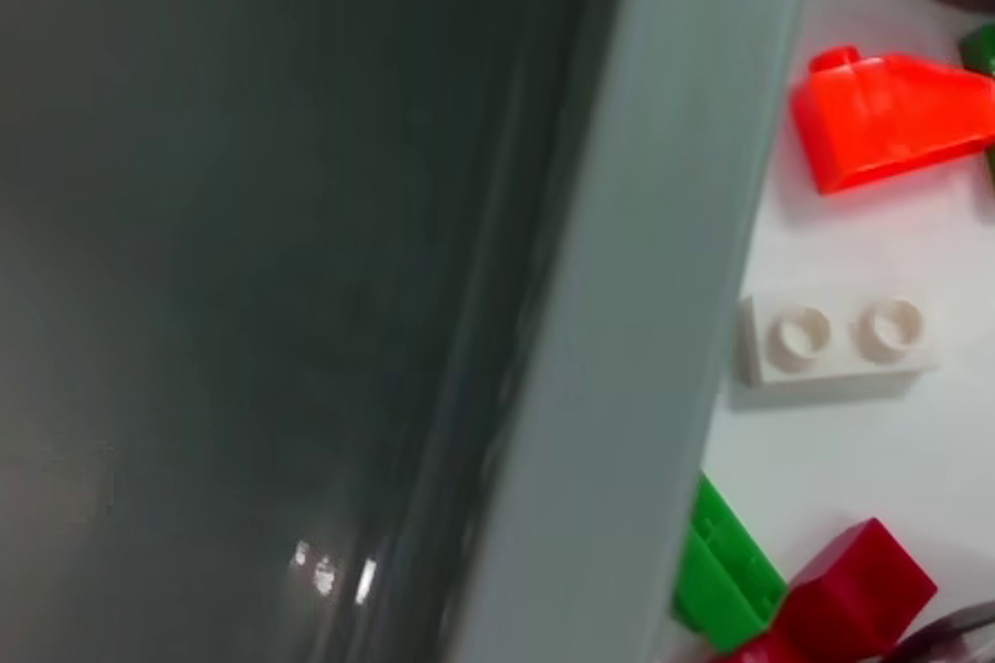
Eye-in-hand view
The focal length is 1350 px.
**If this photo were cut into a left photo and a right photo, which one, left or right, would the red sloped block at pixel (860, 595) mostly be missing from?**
Left.

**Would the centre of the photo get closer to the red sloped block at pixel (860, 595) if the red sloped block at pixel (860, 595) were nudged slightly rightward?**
No.

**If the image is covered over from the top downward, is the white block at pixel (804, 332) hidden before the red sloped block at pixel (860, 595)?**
Yes.

